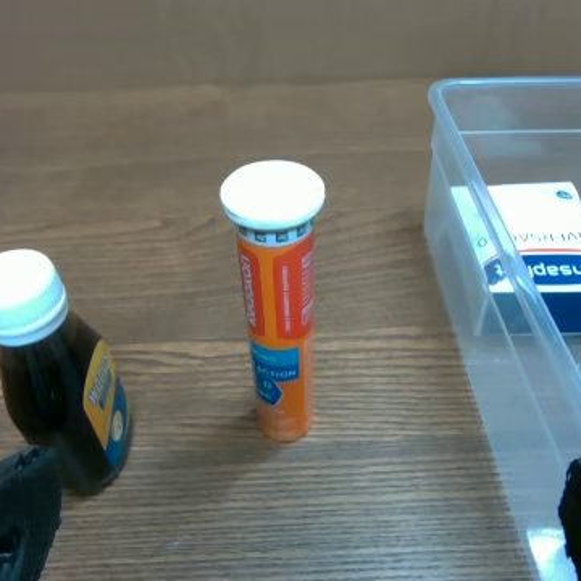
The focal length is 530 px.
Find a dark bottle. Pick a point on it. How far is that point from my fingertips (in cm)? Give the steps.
Where the fingertips would meet: pixel (305, 478), depth ≈ 9.5 cm
Dark bottle: pixel (66, 401), depth ≈ 19.6 cm
Ahead = object depth − fingertip depth = 19.6 − 9.5 = 10.1 cm
Right of the fingertips ≈ -9.1 cm
Down from the fingertips ≈ 0.7 cm
Straight-line distance = √(ahead² + right² + down²) = √(10.1² + (-9.1)² + 0.7²) = 13.6 cm
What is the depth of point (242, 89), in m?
0.55
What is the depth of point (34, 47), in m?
0.53
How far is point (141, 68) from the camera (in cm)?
55.1
